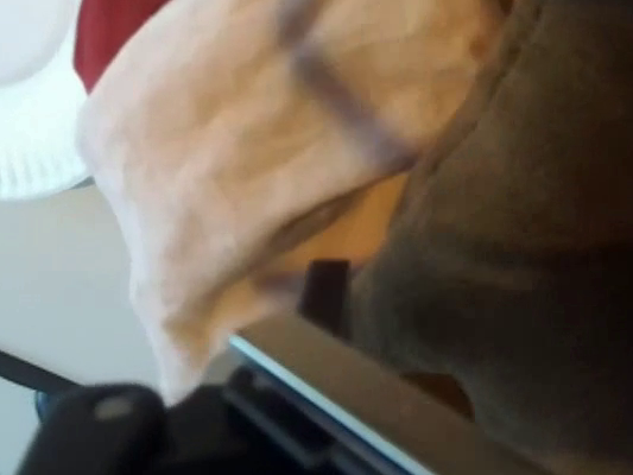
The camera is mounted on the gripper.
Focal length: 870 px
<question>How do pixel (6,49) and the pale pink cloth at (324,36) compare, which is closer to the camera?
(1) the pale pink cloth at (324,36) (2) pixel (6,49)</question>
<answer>1</answer>
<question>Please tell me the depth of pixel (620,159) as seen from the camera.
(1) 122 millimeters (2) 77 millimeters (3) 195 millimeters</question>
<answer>1</answer>
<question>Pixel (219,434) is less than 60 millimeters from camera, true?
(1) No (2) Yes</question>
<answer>1</answer>
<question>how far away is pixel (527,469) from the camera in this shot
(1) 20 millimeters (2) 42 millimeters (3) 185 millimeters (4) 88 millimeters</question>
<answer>4</answer>
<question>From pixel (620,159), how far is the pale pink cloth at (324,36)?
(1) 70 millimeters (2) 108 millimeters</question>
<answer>1</answer>
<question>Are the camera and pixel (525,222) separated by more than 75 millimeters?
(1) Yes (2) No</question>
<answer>1</answer>
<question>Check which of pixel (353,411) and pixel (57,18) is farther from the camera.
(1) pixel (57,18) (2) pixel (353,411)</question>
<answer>1</answer>
